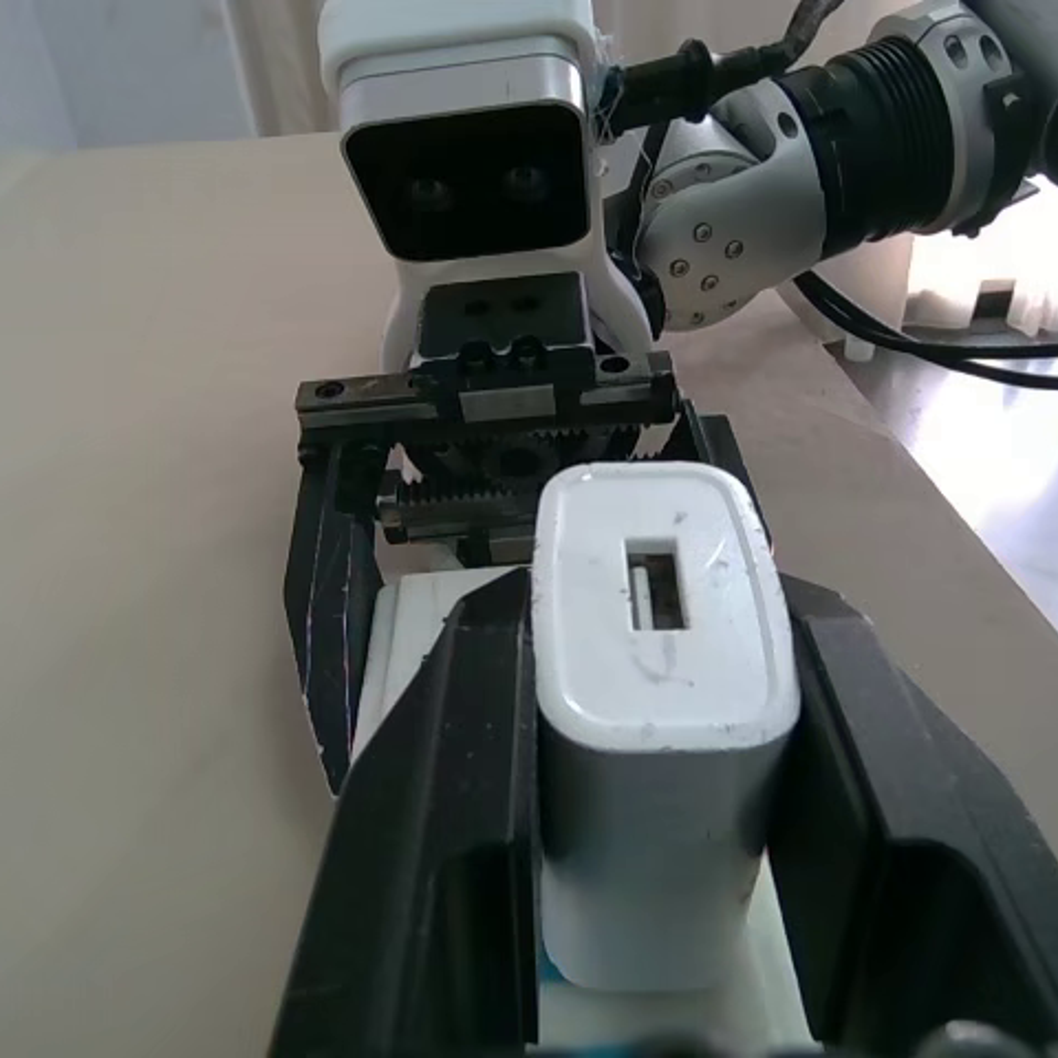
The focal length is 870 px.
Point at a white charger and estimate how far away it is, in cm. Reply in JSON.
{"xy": [664, 640], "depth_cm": 7.6}
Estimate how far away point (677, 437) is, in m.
0.179
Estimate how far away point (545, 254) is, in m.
0.176
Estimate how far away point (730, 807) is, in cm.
7.4
